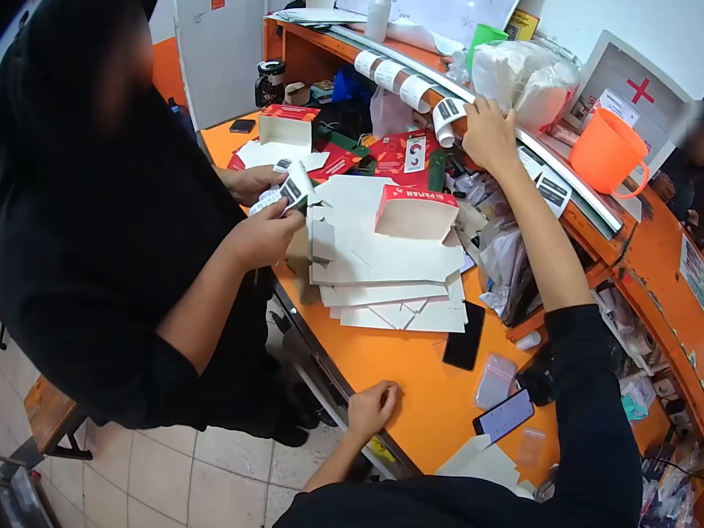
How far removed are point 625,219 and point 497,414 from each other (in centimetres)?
48.4

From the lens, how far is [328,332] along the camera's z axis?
2.072ft

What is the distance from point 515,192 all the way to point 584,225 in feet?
0.462

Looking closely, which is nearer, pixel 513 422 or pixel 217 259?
pixel 217 259

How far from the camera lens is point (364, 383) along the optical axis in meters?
0.581

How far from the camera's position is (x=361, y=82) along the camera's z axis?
104.3 centimetres

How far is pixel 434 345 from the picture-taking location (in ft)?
2.061

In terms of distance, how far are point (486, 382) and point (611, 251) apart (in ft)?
1.319

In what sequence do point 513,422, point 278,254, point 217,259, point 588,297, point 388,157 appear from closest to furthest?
point 588,297, point 217,259, point 278,254, point 513,422, point 388,157

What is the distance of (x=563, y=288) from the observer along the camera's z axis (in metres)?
0.275

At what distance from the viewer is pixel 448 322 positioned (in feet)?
2.081

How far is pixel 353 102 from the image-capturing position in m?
1.054

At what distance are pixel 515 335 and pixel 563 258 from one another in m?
0.442

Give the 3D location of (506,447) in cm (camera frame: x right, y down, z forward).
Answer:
(32.8, 40.5, 49.7)

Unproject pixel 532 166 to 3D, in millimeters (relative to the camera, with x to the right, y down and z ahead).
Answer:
(277, -159, 388)

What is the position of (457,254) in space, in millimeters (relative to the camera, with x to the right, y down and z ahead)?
(269, -25, 728)

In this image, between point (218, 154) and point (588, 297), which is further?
point (218, 154)

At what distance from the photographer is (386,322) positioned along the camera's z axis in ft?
2.019

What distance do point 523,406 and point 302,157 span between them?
2.967 feet

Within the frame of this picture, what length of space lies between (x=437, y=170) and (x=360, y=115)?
0.443 m

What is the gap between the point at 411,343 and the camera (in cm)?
62.9

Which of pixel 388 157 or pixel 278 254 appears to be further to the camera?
pixel 388 157

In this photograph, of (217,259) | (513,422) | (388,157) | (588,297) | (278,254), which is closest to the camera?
(588,297)
